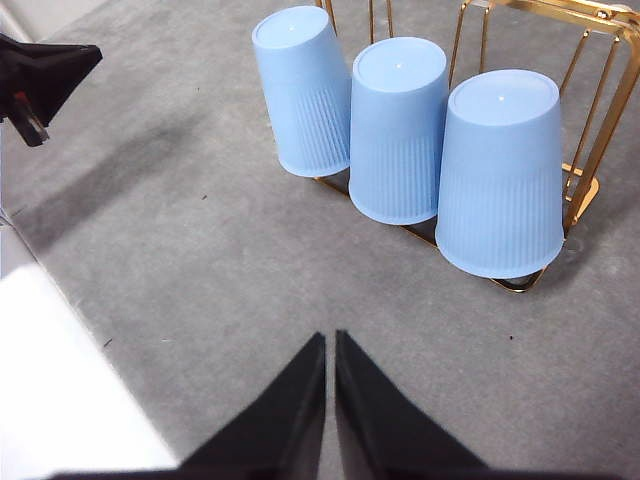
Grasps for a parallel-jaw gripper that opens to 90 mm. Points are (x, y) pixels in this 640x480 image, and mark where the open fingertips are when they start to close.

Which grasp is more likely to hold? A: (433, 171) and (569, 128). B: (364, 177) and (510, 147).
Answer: A

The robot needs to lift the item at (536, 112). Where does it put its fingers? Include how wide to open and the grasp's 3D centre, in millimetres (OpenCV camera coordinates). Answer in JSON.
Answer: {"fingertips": [[432, 169], [563, 117]], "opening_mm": 83, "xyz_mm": [99, -55, 261]}

